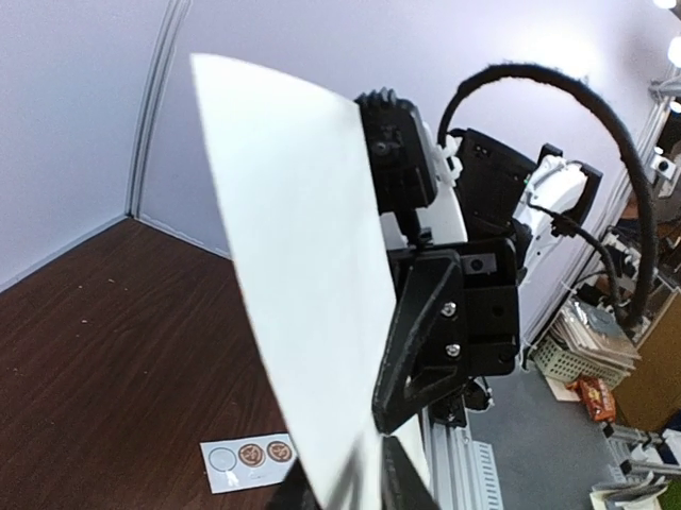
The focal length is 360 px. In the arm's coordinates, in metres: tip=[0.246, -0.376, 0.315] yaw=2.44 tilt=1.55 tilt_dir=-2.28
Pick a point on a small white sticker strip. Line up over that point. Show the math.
Small white sticker strip: at (247, 462)
Where the gripper would land: (354, 451)
Gap right in the image ≈ -0.022 m
Gap up in the image ≈ 0.164 m (measured parallel to the ground, though from here the point appears below the landing spot)
Image right, in the arm's axes = (cos(yaw), sin(yaw)) = (cos(2.44), sin(2.44)) = (-0.764, 0.645)
Image up, in the arm's axes = (-sin(yaw), cos(yaw)) = (-0.645, -0.764)
Move = gap right * image right + gap up * image up = -0.022 * (-0.764, 0.645) + 0.164 * (-0.645, -0.764) = (-0.089, -0.139) m
Goal = tip + move = (0.246, -0.376) + (-0.089, -0.139) = (0.157, -0.515) m
Distance to move = sqrt((-0.089)^2 + (-0.139)^2) = 0.165 m
Lined up to begin with (within 0.02 m)? 0.165 >= 0.02, so no
